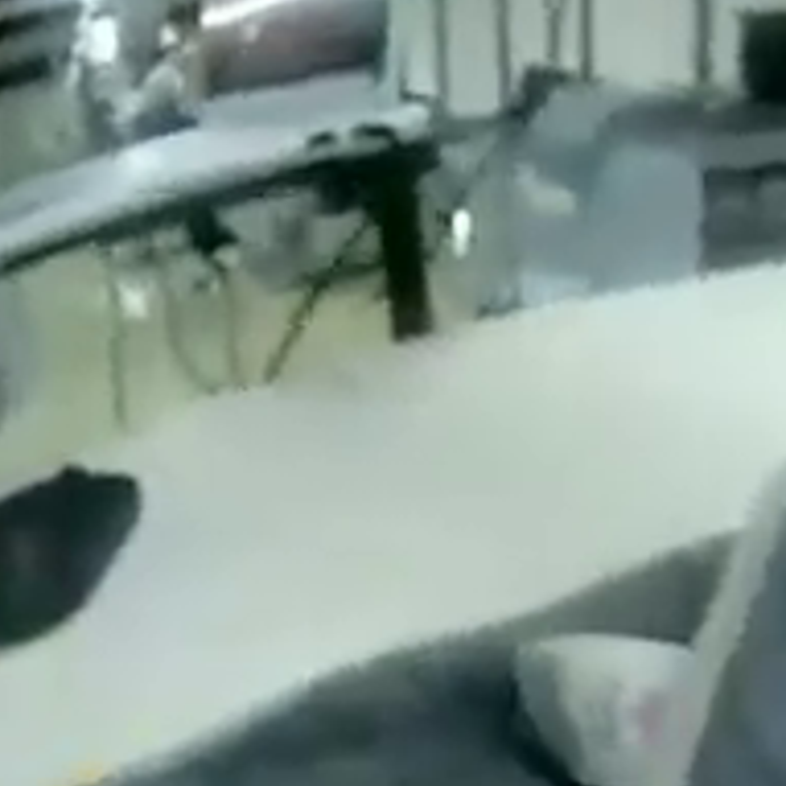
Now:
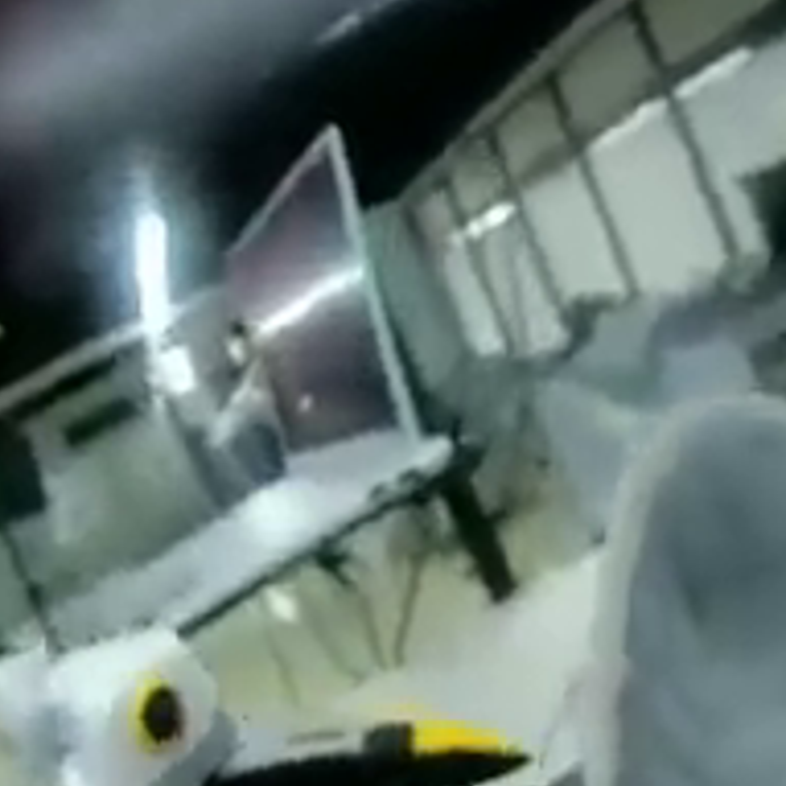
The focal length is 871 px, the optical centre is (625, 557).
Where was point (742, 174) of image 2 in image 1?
[744, 10]
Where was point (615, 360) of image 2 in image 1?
[562, 135]
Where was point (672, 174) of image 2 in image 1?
out of view
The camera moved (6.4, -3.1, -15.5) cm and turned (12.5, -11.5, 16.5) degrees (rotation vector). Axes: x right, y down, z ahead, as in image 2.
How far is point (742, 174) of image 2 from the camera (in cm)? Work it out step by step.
Same point in image 1: (744, 10)
Lens distortion: too large to triangulate
Depth ≈ 397.1 cm
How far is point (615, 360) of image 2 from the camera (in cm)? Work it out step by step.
Same point in image 1: (562, 135)
Lens distortion: too large to triangulate
Depth ≈ 241.5 cm
